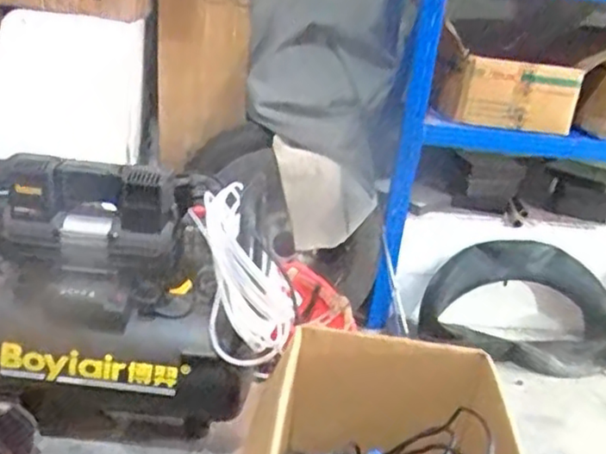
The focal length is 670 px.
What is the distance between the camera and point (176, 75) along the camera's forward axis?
60.83 inches

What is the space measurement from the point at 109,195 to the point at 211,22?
635 mm

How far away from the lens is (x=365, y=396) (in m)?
1.006

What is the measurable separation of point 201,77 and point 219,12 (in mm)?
151

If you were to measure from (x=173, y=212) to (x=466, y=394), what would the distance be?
1.754 feet

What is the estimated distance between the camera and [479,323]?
1.892 meters

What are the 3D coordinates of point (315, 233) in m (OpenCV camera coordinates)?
(0.028, 0.016, 1.559)

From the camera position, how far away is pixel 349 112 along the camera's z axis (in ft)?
5.473

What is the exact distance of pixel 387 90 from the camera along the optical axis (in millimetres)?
1707

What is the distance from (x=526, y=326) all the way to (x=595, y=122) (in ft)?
1.879

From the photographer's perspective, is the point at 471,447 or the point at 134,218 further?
the point at 134,218

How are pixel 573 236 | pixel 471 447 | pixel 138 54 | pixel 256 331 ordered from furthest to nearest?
pixel 573 236, pixel 138 54, pixel 256 331, pixel 471 447

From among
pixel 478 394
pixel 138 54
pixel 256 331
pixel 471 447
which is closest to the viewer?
pixel 471 447

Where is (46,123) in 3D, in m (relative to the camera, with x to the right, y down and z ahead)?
(-0.575, -0.231, 1.505)

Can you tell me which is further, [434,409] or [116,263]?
[116,263]

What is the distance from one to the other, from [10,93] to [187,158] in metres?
0.399

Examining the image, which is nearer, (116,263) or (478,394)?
(478,394)

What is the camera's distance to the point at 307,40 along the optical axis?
1648mm

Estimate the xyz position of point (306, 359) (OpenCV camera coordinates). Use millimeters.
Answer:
(6, 214, 1073)

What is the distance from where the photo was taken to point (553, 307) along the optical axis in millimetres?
1697

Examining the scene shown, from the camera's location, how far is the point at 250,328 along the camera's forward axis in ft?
3.418

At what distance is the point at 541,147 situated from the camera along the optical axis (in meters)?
1.610

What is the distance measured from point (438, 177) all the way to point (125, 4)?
87.6 cm
